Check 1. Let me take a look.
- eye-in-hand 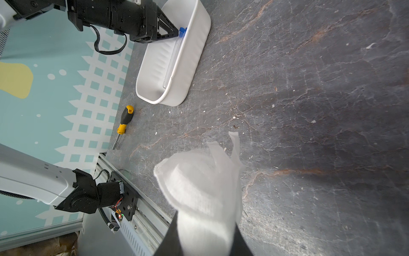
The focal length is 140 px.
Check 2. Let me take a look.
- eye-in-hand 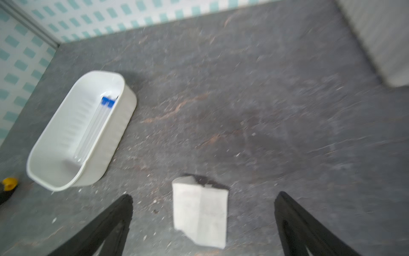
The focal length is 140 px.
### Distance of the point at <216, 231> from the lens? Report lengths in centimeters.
23.3

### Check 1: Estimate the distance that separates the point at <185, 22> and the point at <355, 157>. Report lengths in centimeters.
42.6

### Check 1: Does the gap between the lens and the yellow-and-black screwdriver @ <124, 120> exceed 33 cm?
Yes.

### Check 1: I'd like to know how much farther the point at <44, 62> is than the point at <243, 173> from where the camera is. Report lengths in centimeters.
29.0

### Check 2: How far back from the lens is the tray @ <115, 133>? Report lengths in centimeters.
31.9

